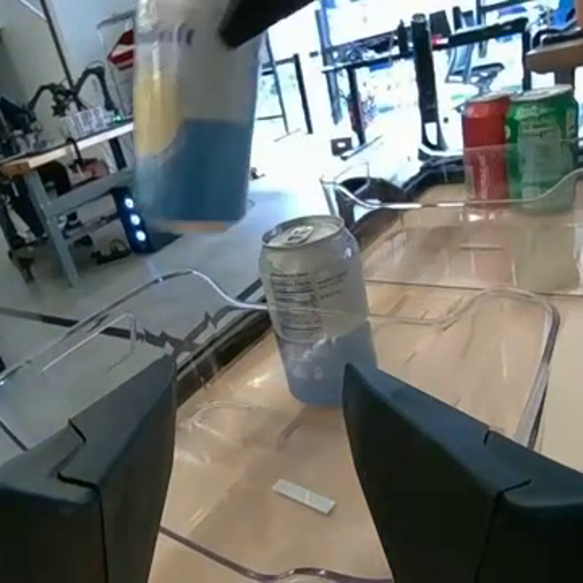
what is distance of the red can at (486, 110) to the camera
I'd estimate 58.3 centimetres.

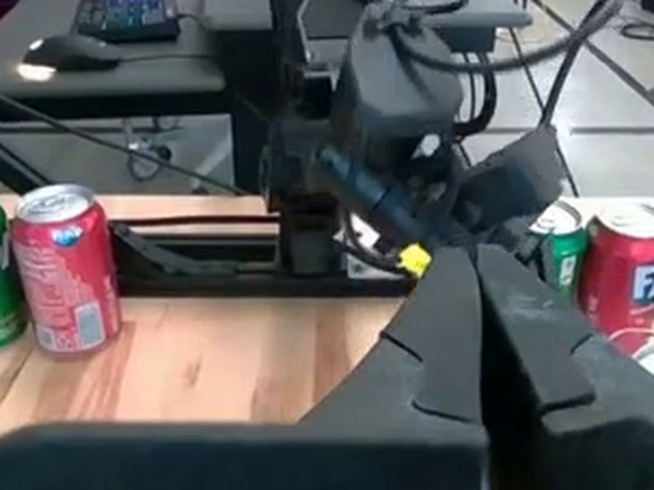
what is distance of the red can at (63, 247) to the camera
I'd estimate 50.0 centimetres.

